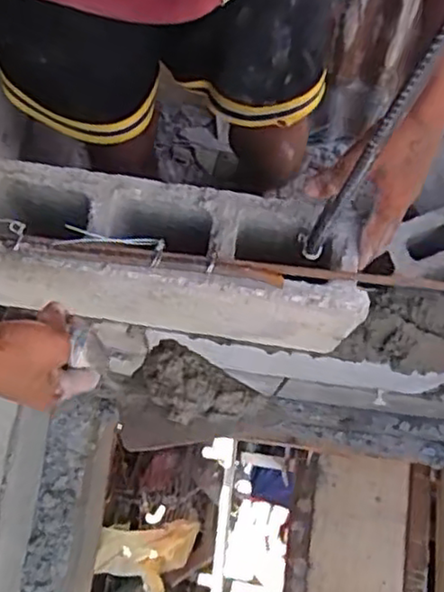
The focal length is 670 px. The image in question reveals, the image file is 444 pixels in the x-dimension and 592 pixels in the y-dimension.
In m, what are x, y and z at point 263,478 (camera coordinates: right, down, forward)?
(0.164, 0.723, 2.645)

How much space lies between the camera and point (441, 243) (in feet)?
3.675

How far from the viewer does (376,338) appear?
2.584ft

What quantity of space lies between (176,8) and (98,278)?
0.244 meters

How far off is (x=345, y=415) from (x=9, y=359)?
87.5cm

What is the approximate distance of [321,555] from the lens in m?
1.502

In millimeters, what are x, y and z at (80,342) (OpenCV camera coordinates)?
(-107, 36, 506)

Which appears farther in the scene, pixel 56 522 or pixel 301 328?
pixel 56 522

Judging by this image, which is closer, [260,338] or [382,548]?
[260,338]

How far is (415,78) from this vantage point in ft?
1.126

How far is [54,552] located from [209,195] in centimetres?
79.6

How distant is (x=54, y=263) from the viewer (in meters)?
0.591

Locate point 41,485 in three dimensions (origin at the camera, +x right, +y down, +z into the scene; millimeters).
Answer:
(-309, 324, 1144)

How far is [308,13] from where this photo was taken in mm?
600

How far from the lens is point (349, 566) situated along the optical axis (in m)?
1.489

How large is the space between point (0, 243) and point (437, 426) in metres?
0.917

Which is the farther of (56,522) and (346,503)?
(346,503)

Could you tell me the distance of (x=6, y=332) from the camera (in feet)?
1.471

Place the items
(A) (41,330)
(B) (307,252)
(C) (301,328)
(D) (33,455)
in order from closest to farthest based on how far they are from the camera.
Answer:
1. (A) (41,330)
2. (B) (307,252)
3. (C) (301,328)
4. (D) (33,455)

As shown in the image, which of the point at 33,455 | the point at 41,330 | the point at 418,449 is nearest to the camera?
the point at 41,330

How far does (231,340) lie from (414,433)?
598 mm

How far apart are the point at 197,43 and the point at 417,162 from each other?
0.800ft

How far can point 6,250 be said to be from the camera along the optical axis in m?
0.570
